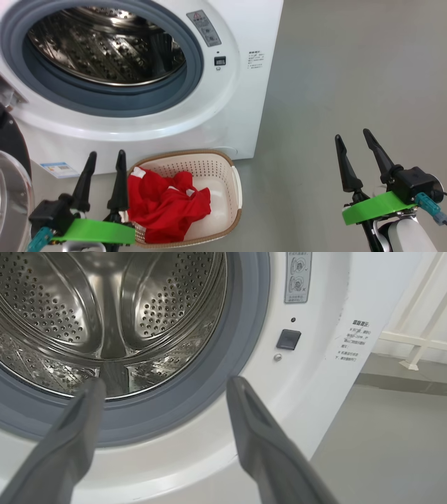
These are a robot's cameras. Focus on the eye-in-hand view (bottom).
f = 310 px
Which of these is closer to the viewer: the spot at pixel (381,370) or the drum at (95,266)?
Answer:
The drum at (95,266).
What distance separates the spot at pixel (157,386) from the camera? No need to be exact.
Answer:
39 cm.
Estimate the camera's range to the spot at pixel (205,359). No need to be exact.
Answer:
37 cm.
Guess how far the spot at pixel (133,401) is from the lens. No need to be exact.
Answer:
38 cm.
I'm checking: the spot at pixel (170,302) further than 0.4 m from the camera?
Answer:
Yes.
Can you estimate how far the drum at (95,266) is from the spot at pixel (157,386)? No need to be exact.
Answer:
34 cm.
